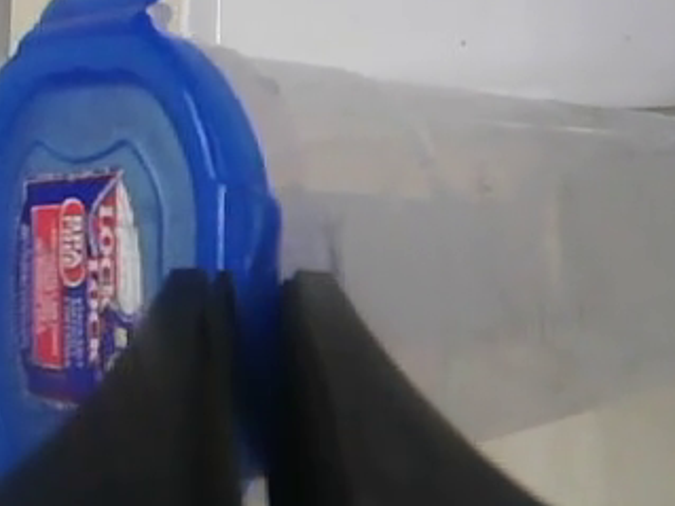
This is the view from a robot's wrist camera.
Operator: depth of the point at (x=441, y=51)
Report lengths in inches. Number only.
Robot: 12.9
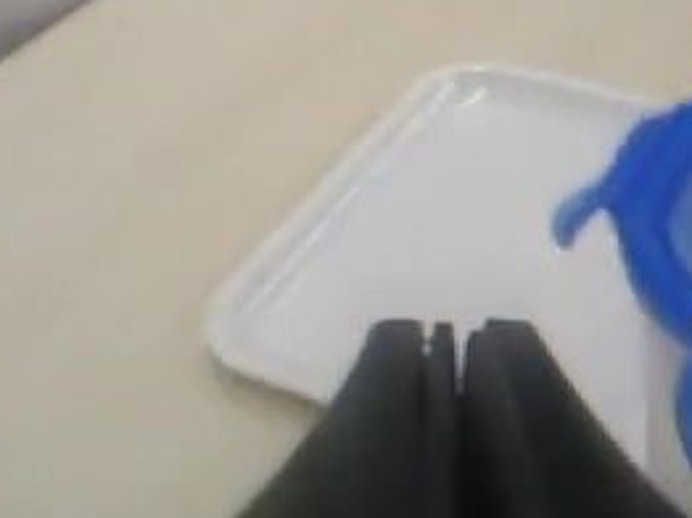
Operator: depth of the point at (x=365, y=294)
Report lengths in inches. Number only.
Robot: 17.7
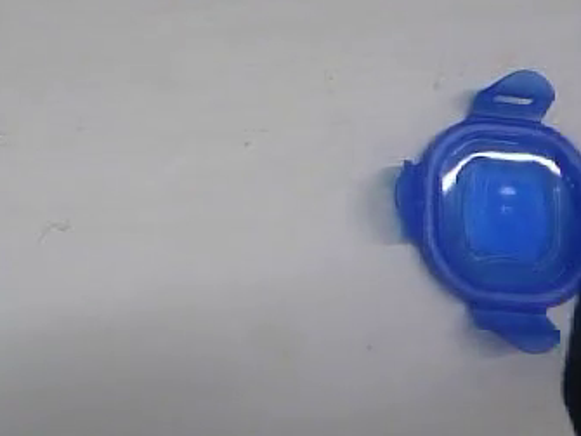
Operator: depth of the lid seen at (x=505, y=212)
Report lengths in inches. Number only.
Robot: 14.9
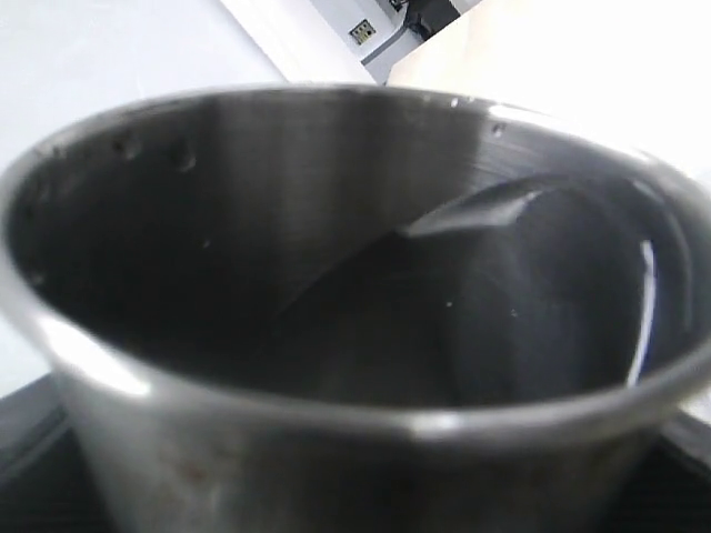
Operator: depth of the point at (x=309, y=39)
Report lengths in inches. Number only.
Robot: 29.4
